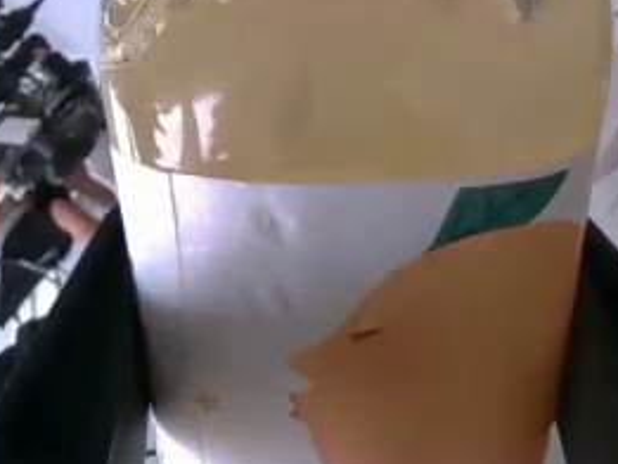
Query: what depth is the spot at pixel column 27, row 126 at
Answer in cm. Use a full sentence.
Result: From where the picture was taken, the spot at pixel column 27, row 126 is about 183 centimeters away.
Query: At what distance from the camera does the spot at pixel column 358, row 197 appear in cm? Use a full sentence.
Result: From the look of it, the spot at pixel column 358, row 197 is 8 centimeters from the camera.
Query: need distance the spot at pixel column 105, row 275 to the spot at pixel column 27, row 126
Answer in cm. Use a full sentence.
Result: Between the spot at pixel column 105, row 275 and the spot at pixel column 27, row 126, the distance is 187 centimeters.
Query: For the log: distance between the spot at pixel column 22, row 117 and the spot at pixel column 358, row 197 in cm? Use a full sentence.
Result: Measured in 3D, the distance from the spot at pixel column 22, row 117 to the spot at pixel column 358, row 197 is 192 centimeters.
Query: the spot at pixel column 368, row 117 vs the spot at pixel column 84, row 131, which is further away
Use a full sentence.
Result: Between the spot at pixel column 368, row 117 and the spot at pixel column 84, row 131, the more distant from the lens is the spot at pixel column 84, row 131.
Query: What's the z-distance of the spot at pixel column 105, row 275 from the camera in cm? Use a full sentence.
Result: The camera is separated from the spot at pixel column 105, row 275 by 10 centimeters.
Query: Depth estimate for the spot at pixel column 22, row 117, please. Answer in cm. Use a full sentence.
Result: Along the camera's viewing axis, the spot at pixel column 22, row 117 is 185 centimeters out.
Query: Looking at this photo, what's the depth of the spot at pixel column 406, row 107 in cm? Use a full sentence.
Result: Along the camera's viewing axis, the spot at pixel column 406, row 107 is 8 centimeters out.
